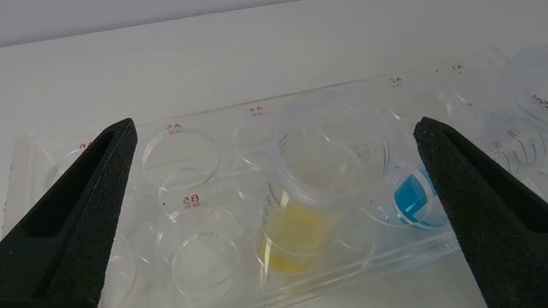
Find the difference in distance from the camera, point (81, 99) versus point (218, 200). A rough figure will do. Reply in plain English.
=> Point (81, 99) sits 39 mm further back.
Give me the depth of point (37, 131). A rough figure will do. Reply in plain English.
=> It's 232 mm away.
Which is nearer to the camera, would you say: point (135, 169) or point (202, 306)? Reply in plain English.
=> It's point (202, 306).
